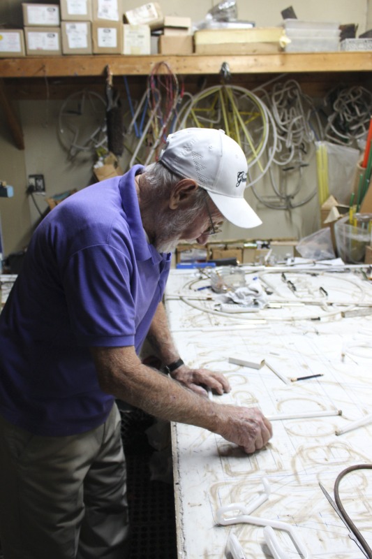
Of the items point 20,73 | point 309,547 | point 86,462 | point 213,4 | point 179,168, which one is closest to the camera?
point 309,547

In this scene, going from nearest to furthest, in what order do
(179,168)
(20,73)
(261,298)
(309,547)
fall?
1. (309,547)
2. (179,168)
3. (261,298)
4. (20,73)

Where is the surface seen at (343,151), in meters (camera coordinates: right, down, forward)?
(1.18, -0.96, 3.15)

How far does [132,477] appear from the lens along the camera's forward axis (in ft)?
6.13

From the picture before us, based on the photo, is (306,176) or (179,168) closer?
(179,168)

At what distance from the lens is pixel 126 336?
830mm

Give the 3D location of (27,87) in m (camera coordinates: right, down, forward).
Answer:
(-1.24, -1.50, 3.28)

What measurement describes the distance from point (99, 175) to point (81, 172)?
474mm

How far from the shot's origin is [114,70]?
279 centimetres

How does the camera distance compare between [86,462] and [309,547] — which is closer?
[309,547]

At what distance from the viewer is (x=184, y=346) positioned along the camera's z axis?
1.51 meters

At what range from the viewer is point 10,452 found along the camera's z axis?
104 cm

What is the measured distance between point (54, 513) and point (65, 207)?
77 centimetres

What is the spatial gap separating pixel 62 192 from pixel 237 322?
7.81 ft

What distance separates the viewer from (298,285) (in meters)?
2.22

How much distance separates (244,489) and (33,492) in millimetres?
543

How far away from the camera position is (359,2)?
337cm

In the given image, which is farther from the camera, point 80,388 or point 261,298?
point 261,298

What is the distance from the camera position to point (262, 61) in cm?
286

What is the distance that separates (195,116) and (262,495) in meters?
2.98

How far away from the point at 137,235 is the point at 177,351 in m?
0.56

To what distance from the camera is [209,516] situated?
803 mm

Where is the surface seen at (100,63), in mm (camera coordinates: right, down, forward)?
(-563, -1429, 2779)
